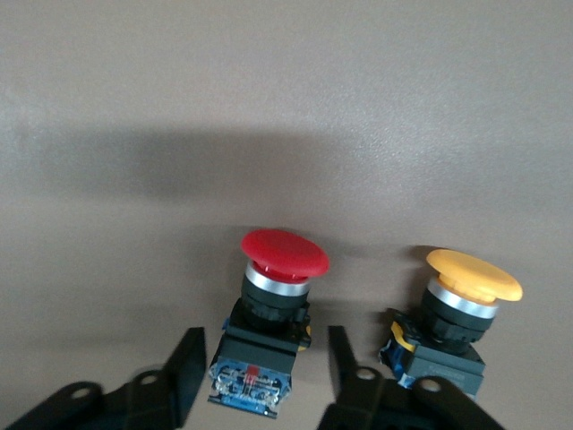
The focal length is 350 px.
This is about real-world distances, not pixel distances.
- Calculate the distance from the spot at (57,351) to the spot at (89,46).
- About 15.1cm.
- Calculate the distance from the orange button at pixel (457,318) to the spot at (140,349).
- About 15.3cm.
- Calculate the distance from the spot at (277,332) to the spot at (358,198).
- About 7.1cm.
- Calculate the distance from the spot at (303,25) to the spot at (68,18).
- About 10.2cm.
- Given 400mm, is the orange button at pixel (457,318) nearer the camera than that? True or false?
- True.
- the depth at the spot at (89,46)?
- About 15.0cm.
